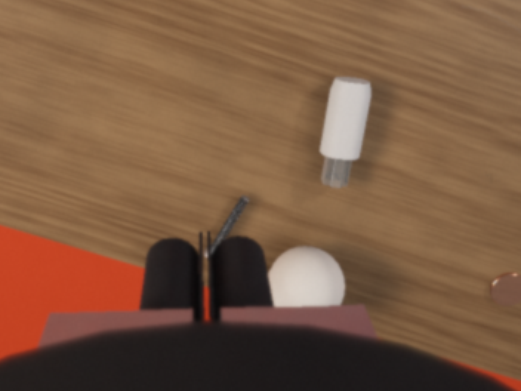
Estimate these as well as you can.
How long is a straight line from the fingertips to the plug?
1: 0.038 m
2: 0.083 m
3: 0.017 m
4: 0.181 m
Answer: 4
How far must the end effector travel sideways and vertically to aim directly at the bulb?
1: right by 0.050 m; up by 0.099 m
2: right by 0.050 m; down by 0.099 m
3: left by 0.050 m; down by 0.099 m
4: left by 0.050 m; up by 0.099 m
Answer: 2
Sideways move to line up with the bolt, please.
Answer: right by 0.015 m
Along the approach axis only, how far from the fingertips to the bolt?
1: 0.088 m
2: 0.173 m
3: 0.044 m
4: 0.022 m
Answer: 2
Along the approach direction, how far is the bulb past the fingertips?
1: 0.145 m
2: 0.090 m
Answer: 1
